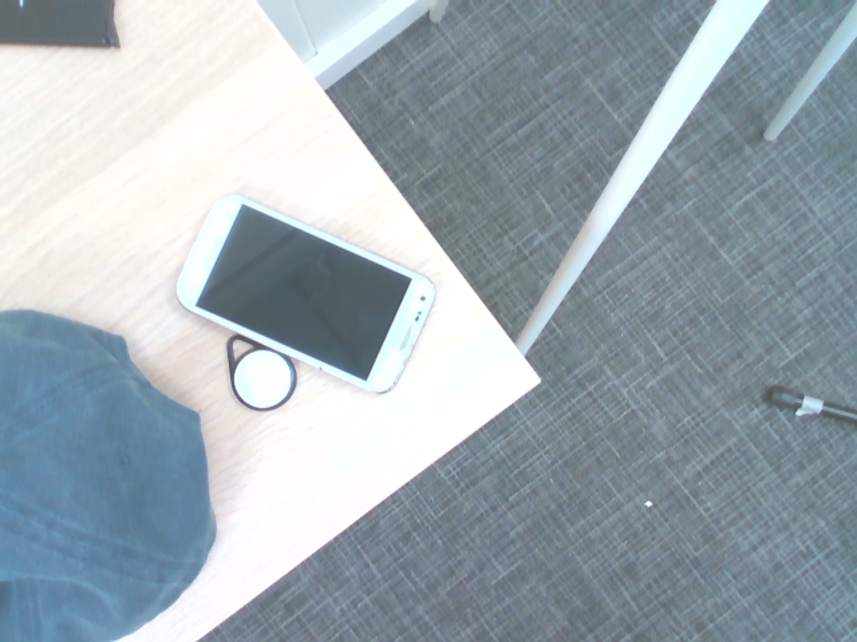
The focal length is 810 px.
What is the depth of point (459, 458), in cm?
121.2
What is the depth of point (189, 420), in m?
0.407
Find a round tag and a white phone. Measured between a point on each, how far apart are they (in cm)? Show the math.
Round tag: pixel (263, 379), depth ≈ 43.3 cm
White phone: pixel (305, 290), depth ≈ 43.1 cm
Gap across the image ≈ 5.2 cm
Depth gap = 43.3 - 43.1 = 0.2 cm
Distance = √(gap across the image² + depth gap²) = √(5.2² + 0.2²) = 5.2 cm
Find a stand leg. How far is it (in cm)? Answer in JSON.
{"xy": [630, 174], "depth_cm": 65.1}
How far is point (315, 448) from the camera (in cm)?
43.6
